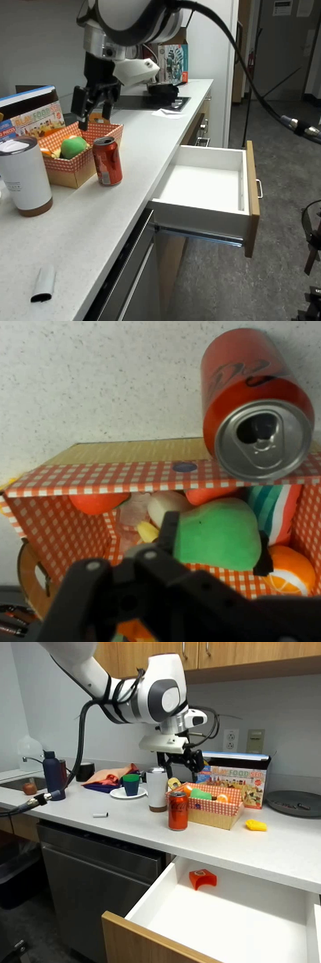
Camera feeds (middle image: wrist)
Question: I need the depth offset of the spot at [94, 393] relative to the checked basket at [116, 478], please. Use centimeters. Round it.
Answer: 5 centimeters.

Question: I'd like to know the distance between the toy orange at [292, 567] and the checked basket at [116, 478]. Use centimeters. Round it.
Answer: 19 centimeters.

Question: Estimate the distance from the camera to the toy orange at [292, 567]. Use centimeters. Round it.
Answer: 30 centimeters.

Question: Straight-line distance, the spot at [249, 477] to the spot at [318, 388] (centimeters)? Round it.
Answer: 14 centimeters.

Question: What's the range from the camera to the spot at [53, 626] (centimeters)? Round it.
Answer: 9 centimeters.

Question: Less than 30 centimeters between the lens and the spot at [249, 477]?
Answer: Yes.

